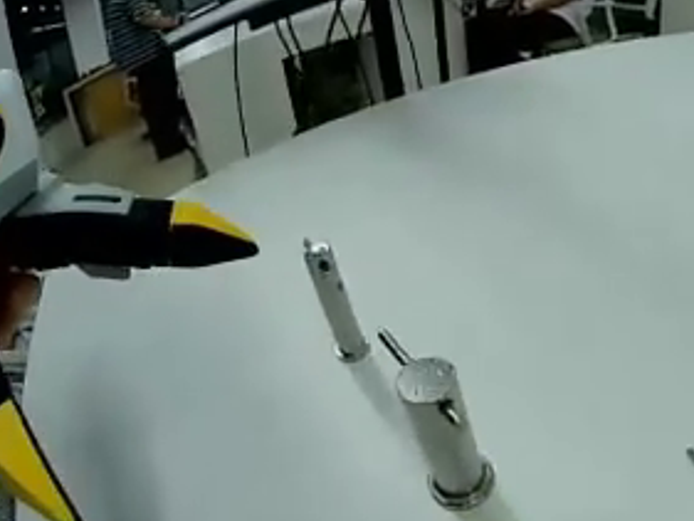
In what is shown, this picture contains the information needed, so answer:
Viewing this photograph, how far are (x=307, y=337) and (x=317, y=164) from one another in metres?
0.251

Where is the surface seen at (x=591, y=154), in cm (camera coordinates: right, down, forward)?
(19.5, -9.2, 39.2)

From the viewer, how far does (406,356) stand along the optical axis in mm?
258

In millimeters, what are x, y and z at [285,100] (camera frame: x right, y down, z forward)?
(-272, -609, 1966)

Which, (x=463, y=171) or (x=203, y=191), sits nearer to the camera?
(x=463, y=171)

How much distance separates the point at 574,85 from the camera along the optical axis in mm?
552

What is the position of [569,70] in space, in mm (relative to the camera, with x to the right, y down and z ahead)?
(267, -255, 604)

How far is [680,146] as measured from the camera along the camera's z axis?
1.224 feet

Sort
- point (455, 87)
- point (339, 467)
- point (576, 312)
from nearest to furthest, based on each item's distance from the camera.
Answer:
point (339, 467) < point (576, 312) < point (455, 87)

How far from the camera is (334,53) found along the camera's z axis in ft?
8.300

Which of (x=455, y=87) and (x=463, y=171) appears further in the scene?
(x=455, y=87)

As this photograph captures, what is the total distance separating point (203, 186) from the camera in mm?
552

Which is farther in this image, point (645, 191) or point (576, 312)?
point (645, 191)

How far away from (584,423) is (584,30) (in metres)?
2.403

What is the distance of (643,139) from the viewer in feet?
1.303

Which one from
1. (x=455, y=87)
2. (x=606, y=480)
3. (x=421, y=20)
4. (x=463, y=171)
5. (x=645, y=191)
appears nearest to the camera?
(x=606, y=480)

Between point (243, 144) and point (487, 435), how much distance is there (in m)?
1.935

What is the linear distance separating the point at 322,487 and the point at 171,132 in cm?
370.4

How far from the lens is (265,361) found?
0.948 feet

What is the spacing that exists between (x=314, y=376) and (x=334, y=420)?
0.034m

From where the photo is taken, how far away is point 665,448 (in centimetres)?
16.9

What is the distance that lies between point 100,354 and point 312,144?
1.020ft

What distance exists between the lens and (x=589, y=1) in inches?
80.92
